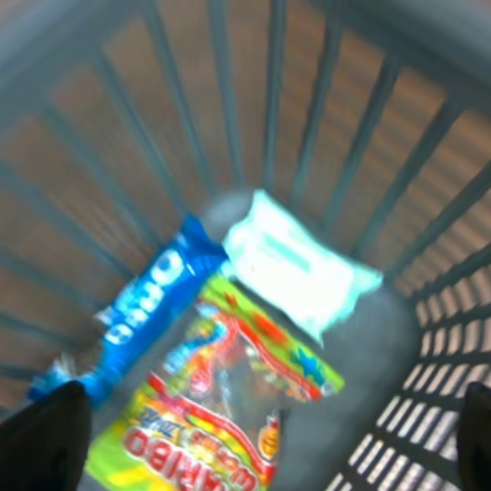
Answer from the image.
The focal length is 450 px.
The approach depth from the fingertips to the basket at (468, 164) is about 16.0 centimetres.
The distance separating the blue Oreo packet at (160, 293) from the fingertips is 29.3 centimetres.
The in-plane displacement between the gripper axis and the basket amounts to 10.6 centimetres right and 0.9 centimetres up.
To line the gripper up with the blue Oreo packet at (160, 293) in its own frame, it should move 9.0 centimetres left and 12.6 centimetres down.
